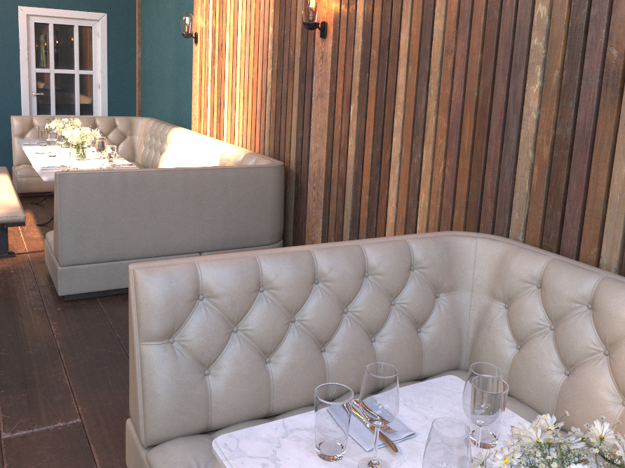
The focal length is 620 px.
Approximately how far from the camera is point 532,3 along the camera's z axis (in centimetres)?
269

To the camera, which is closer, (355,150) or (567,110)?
(567,110)

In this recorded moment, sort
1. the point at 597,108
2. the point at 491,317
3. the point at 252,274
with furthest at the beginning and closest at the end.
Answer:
1. the point at 491,317
2. the point at 597,108
3. the point at 252,274

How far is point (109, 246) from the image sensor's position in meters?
4.10

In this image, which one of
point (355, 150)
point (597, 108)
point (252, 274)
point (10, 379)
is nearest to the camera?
point (252, 274)

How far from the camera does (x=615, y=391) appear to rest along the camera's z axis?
7.31ft

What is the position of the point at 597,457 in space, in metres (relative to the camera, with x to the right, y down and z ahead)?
(1.00, 0.78, 2.24)

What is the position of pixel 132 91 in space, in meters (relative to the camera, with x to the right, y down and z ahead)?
(-2.64, -2.10, 8.98)

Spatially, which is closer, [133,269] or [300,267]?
[133,269]

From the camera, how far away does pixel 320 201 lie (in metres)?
4.51

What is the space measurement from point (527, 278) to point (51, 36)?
306 inches

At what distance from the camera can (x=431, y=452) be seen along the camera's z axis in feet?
3.93

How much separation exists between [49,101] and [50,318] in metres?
5.66

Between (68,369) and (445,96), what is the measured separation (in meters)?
2.41

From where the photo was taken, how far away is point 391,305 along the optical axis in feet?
8.73

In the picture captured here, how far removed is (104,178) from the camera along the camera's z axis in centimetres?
398

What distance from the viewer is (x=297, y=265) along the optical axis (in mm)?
2418

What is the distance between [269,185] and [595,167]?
2.54 metres

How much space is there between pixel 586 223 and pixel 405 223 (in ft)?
4.01

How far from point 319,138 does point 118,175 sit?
1.42 meters

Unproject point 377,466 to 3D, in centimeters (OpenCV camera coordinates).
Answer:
(15, 53, 146)

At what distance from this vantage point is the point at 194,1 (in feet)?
21.4

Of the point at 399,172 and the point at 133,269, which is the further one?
the point at 399,172
